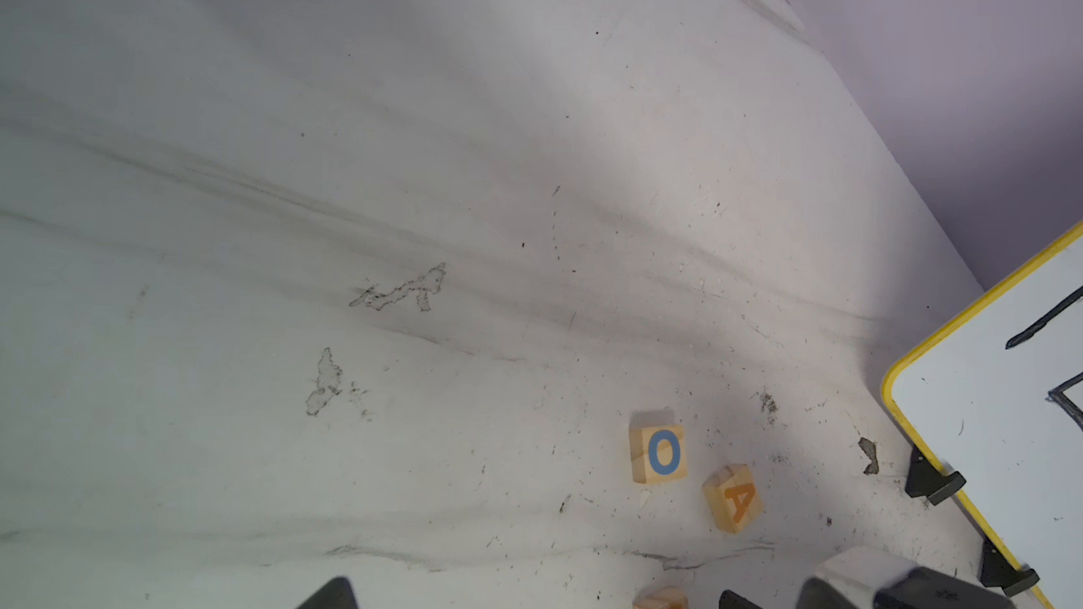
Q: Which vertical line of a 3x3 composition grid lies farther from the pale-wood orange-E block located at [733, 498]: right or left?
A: left
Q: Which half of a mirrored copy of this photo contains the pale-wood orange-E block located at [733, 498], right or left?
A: left
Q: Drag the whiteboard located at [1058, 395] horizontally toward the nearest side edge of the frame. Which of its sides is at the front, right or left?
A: right
